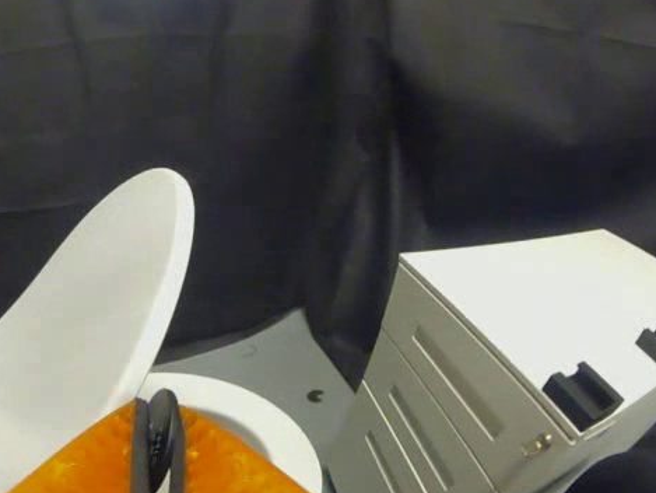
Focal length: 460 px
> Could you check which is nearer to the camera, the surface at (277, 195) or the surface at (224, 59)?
the surface at (224, 59)
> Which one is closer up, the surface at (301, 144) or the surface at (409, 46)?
the surface at (409, 46)
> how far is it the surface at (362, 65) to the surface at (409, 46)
0.161 m
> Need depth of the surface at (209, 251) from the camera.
1.170 m
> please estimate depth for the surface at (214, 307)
1.269 m
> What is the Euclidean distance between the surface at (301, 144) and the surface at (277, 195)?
0.170 m
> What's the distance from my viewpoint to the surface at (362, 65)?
1.157 m
